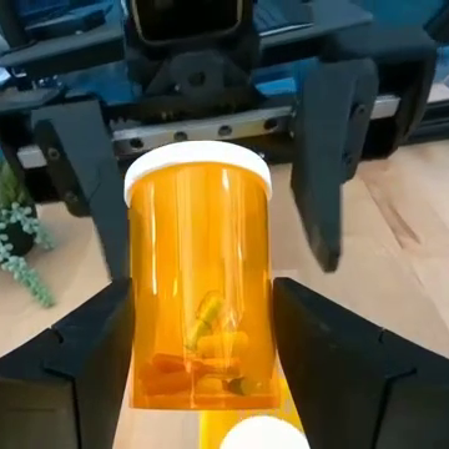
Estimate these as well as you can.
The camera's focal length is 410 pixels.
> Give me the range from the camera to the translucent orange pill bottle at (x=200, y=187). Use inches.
4.1 inches.
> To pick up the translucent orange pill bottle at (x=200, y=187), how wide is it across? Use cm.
3.6 centimeters.
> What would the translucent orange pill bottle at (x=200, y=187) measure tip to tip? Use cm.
6.5 centimeters.
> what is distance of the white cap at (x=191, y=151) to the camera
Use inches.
4.2 inches.
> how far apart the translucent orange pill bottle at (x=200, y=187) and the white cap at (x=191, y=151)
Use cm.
1.0 centimeters.
